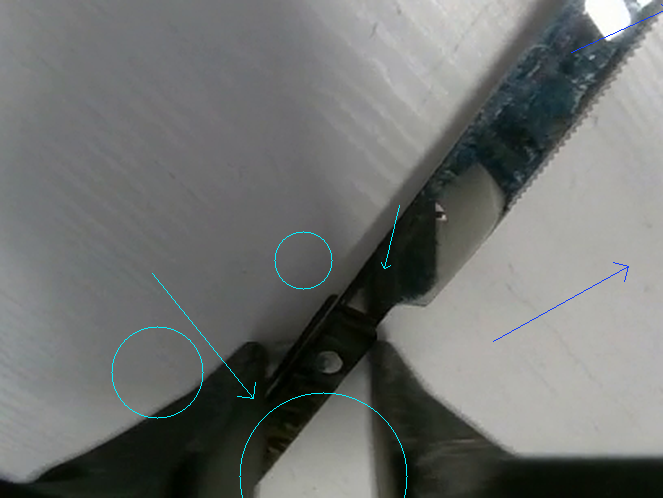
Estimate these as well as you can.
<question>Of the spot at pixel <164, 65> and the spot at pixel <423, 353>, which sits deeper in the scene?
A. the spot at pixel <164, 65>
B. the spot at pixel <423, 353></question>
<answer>B</answer>
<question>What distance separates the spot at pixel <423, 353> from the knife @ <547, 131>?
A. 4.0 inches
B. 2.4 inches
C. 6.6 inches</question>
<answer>B</answer>
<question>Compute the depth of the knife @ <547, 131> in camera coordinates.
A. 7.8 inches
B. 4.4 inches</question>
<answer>B</answer>
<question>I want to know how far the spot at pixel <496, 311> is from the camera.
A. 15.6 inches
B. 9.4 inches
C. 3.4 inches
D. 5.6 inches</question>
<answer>D</answer>
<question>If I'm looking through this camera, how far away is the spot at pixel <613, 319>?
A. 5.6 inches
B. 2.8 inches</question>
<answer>A</answer>
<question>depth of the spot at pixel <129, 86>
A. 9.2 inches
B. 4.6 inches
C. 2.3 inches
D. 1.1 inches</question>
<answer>B</answer>
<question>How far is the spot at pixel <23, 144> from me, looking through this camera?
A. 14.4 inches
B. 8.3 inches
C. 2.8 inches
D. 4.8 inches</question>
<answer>D</answer>
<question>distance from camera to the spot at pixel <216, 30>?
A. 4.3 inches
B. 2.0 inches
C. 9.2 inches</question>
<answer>A</answer>
